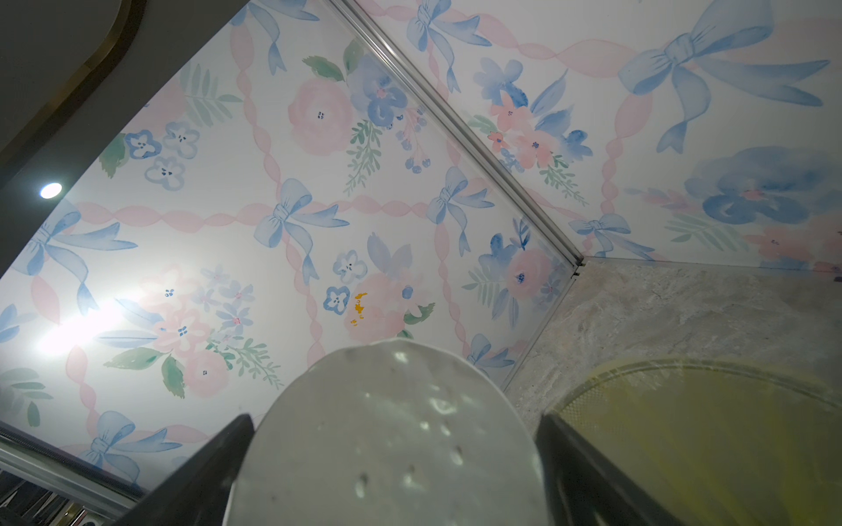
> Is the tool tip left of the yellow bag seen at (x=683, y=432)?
yes
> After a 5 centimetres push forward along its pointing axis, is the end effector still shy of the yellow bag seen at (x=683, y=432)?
yes
